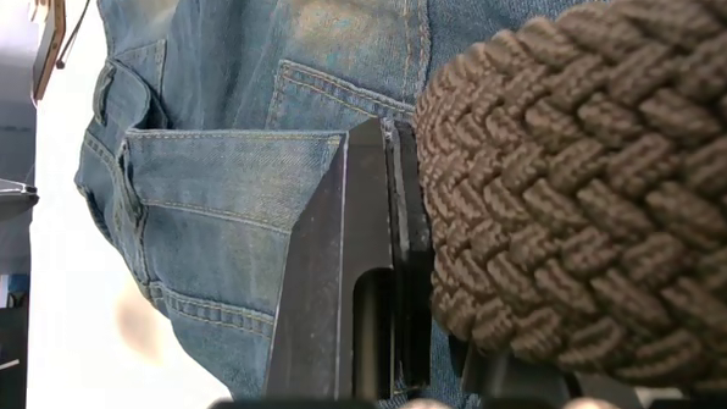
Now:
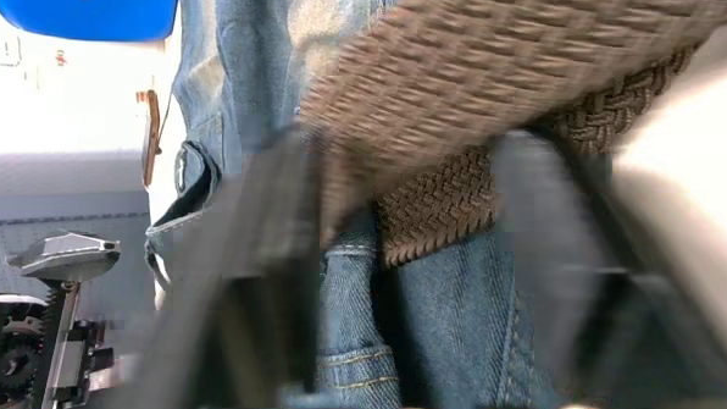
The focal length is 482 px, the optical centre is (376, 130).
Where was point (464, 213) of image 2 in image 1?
hidden
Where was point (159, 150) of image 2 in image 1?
[60, 64]
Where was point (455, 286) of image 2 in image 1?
hidden
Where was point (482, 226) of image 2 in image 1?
hidden
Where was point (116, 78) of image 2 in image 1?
out of view
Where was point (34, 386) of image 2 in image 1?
out of view
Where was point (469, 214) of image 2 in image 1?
hidden
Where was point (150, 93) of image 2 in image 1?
out of view
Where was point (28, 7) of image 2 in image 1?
out of view
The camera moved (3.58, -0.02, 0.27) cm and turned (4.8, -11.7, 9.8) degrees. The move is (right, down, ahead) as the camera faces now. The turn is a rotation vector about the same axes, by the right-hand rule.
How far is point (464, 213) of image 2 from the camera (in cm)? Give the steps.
Same point in image 1: hidden, so can't triangulate
Estimated depth ≈ 11.5 cm
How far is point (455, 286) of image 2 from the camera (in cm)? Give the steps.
Same point in image 1: hidden, so can't triangulate
Estimated depth ≈ 12.5 cm
